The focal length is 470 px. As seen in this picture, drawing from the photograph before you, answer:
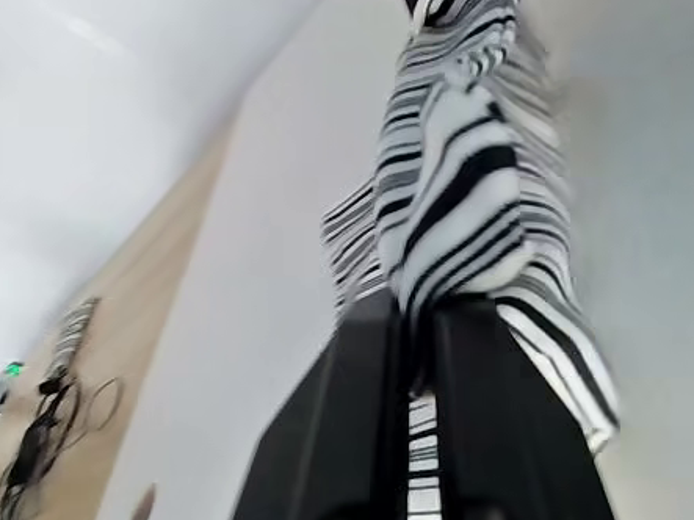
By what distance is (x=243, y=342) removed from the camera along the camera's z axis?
447 millimetres

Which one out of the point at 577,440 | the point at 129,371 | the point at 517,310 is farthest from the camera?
the point at 129,371

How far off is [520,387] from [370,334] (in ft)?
0.077

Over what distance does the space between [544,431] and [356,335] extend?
0.030m

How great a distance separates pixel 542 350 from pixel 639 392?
9.4cm

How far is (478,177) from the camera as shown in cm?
8.8

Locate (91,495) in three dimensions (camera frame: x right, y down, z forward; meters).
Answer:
(-0.293, 0.272, 0.563)

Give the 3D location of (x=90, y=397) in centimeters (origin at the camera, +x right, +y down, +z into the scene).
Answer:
(-38.9, 21.0, 75.0)

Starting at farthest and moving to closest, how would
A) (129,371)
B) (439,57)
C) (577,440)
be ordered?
1. (129,371)
2. (439,57)
3. (577,440)

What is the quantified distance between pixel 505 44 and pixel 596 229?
0.387ft

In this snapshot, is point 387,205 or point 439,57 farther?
point 439,57

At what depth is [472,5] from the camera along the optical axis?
147 millimetres

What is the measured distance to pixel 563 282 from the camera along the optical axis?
0.114 metres

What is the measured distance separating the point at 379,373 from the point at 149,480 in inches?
18.91

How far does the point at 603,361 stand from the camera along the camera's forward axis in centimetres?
18.4

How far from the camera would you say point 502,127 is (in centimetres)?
9.5

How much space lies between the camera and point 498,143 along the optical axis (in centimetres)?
9.2

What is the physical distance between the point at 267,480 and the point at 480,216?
0.183 ft

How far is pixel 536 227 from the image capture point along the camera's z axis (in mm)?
124

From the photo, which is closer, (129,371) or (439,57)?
(439,57)

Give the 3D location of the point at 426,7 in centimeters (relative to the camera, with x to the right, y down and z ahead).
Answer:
(2.6, -8.1, 15.5)

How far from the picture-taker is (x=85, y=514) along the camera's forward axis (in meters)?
0.553

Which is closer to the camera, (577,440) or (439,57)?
(577,440)
